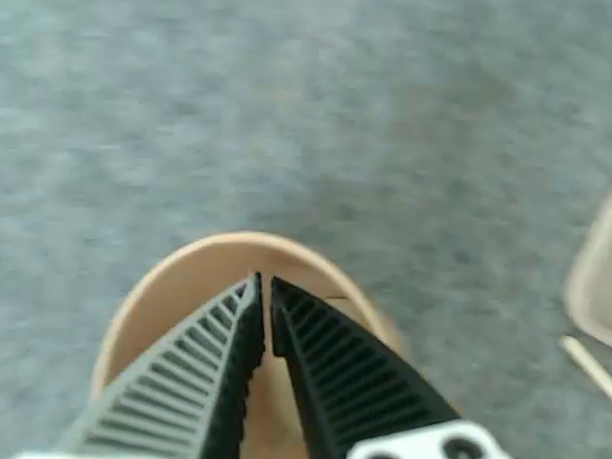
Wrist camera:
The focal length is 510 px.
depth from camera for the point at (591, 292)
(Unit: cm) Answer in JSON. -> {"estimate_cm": 20.8}
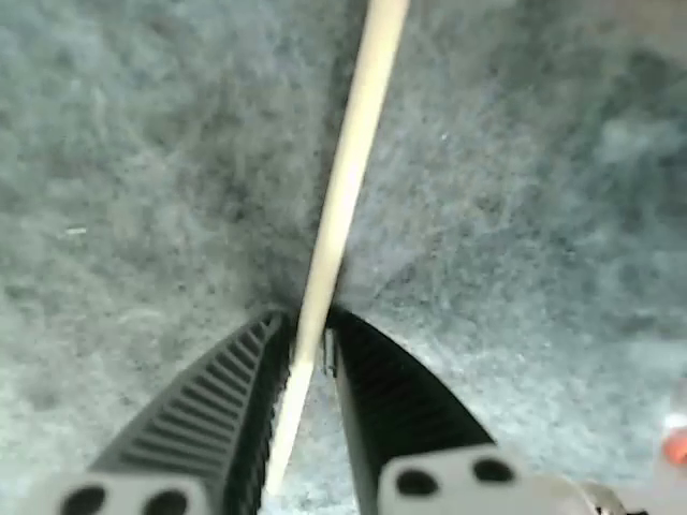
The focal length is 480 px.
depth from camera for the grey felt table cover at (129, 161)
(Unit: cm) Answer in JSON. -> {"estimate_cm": 8.1}
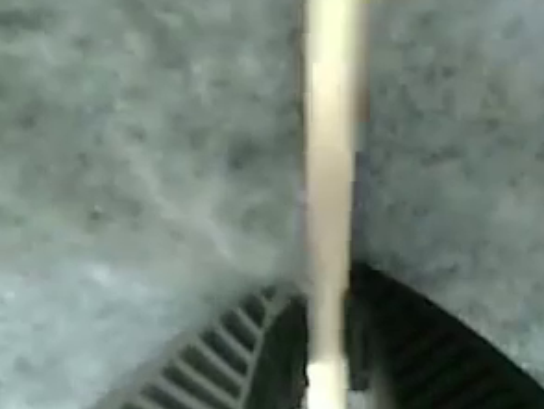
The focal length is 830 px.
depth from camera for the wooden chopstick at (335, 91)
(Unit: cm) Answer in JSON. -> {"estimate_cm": 10.7}
